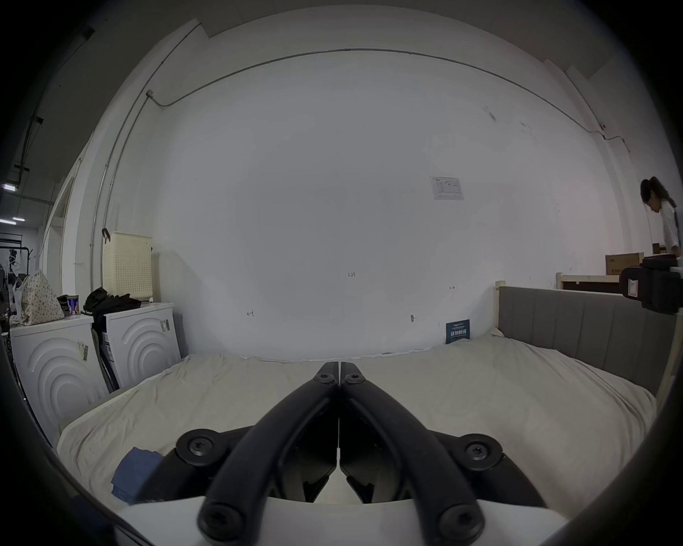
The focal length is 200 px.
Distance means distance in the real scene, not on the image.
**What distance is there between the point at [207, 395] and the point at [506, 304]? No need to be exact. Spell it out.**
One thousand five hundred eighty-one millimetres.

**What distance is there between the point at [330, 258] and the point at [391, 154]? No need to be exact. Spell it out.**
Seven hundred eighty-two millimetres.

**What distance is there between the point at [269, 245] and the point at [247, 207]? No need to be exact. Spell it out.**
Three hundred six millimetres.

